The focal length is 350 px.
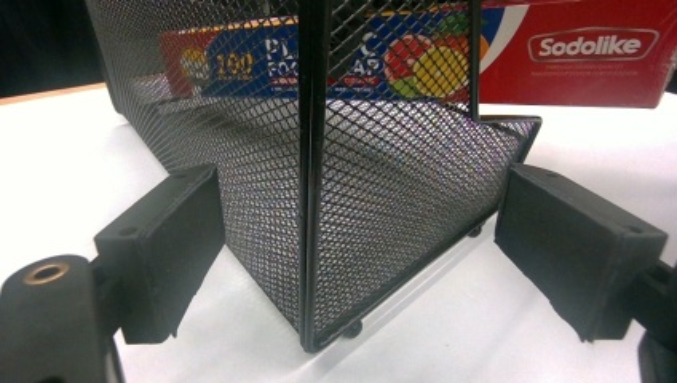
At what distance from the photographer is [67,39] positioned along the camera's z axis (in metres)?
1.576

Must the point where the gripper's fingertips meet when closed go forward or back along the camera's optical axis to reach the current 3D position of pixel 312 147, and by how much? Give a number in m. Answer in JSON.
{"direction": "back", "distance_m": 0.019}

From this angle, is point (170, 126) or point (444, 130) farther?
point (170, 126)

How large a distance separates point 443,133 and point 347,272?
6.6cm

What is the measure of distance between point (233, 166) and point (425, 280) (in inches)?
5.06

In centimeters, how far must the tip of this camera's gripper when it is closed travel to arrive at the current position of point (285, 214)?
2.9

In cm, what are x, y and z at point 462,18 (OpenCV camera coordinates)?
(3.8, -5.3, 10.5)

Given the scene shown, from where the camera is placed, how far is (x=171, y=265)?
0.249 feet

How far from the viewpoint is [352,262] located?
0.136 metres

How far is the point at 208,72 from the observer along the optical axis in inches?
5.02

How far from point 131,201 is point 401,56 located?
221mm

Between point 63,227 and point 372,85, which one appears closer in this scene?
point 372,85

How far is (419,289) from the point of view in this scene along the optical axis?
7.76 inches

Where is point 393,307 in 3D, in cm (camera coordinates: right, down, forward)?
(2.9, 6.2, 18.6)

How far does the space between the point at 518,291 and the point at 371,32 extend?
181 millimetres

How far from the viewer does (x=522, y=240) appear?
0.091 m

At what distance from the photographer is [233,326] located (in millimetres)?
170

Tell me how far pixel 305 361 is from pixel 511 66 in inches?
7.94

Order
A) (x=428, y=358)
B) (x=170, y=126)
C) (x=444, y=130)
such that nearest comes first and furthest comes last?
(x=444, y=130)
(x=428, y=358)
(x=170, y=126)

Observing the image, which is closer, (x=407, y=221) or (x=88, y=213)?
(x=407, y=221)

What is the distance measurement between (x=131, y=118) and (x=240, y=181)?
0.206m

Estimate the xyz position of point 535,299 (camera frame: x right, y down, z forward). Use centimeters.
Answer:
(11.3, 6.1, 19.7)

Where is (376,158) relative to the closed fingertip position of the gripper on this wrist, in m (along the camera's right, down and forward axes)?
(0.007, -0.006, 0.002)

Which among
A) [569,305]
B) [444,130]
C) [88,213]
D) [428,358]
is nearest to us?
[569,305]

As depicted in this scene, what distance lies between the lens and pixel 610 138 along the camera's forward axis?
38.7 cm

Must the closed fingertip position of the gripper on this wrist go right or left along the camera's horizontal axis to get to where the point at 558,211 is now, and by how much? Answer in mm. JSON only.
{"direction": "right", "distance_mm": 46}

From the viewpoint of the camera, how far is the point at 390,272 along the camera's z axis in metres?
0.168
